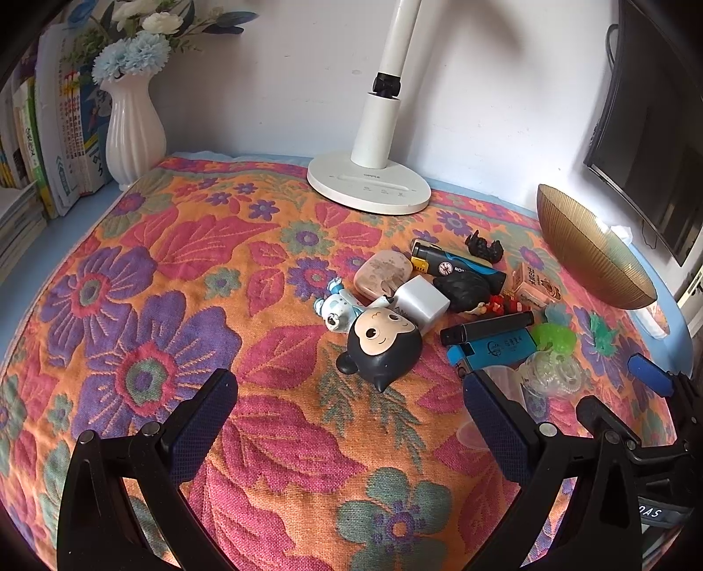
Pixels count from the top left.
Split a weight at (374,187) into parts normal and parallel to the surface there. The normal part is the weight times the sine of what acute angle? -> approximately 89 degrees
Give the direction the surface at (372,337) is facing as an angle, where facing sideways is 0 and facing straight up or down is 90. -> approximately 59 degrees
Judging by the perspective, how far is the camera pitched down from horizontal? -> approximately 44 degrees
